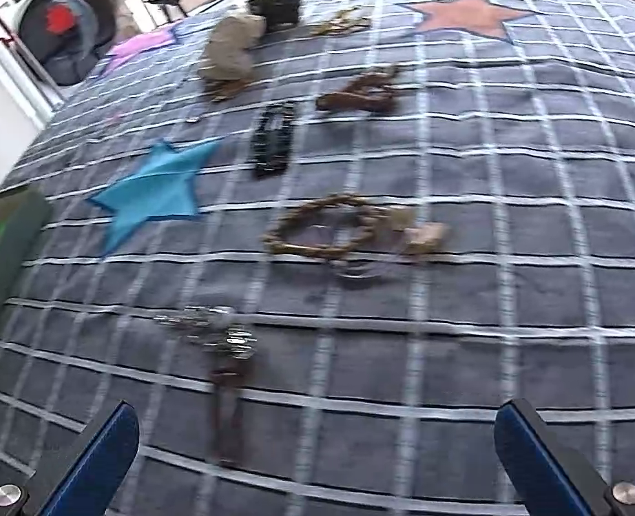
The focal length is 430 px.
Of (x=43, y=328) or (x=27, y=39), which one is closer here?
(x=43, y=328)

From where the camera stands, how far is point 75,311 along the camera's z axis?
257 mm

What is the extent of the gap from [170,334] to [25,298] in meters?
0.166

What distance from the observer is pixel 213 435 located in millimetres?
182

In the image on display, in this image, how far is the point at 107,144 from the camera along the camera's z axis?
0.384 meters

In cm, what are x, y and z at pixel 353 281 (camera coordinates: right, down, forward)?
(1.8, 1.2, 21.1)

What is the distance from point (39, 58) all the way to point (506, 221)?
75.67 inches

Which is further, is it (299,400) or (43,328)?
(43,328)

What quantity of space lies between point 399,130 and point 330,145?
47mm

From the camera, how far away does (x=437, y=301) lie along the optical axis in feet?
0.633

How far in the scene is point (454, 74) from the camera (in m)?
0.296

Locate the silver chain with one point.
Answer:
(217, 334)

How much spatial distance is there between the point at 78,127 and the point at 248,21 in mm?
253

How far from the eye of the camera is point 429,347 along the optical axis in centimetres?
18.1

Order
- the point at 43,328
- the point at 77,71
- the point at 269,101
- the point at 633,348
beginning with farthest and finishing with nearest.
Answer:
the point at 77,71, the point at 269,101, the point at 43,328, the point at 633,348

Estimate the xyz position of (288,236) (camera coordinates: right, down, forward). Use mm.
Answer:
(-16, -12, 239)

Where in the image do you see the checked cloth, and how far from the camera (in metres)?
(534, 227), 0.201 metres

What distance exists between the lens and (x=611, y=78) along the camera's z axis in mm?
257

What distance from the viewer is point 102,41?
159.2 centimetres
